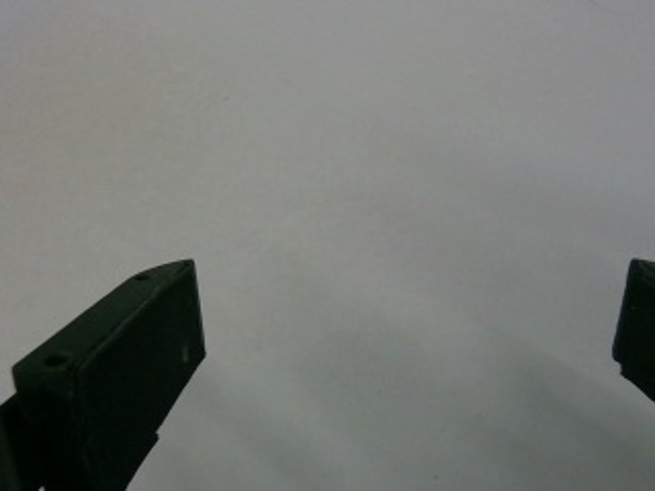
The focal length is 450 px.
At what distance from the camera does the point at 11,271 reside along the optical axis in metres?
0.154

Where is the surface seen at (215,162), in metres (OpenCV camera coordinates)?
(-0.041, -0.031, 0.171)

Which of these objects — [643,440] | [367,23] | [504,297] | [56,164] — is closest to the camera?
[643,440]

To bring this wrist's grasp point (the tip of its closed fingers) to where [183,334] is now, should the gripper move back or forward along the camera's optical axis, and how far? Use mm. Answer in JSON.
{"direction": "back", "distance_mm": 27}

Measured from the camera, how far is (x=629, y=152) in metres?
0.151

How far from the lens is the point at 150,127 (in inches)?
7.31

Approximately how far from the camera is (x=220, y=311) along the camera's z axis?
0.137 meters

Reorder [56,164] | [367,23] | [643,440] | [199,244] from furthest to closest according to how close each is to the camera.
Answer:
[367,23] → [56,164] → [199,244] → [643,440]

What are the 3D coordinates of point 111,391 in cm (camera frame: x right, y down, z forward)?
(-3.0, 2.0, 6.4)

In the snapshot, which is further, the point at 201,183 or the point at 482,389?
the point at 201,183

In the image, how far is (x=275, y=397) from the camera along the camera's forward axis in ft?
0.395

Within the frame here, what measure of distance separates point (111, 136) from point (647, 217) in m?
0.200

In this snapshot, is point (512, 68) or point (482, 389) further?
point (512, 68)

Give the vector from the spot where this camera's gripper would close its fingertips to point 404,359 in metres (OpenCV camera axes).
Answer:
(0.002, 0.025, 0.011)

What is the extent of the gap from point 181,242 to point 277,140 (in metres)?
0.054

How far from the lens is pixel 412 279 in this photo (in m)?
0.135

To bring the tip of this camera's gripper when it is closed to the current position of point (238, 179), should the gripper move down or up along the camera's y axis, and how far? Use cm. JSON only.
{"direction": "up", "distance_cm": 3.1}

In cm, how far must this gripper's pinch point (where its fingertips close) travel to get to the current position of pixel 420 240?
3.4

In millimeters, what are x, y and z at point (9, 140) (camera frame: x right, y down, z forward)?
(-128, -43, 190)

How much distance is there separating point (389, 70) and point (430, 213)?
0.078 meters

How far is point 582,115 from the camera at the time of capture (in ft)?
0.537

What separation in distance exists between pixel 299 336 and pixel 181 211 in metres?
0.065

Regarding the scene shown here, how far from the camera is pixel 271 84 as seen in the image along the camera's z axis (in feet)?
0.633

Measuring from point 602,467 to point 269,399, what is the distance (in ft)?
0.278

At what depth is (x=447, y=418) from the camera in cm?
11.2

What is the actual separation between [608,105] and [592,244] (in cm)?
6.9

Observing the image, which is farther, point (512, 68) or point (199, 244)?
point (512, 68)
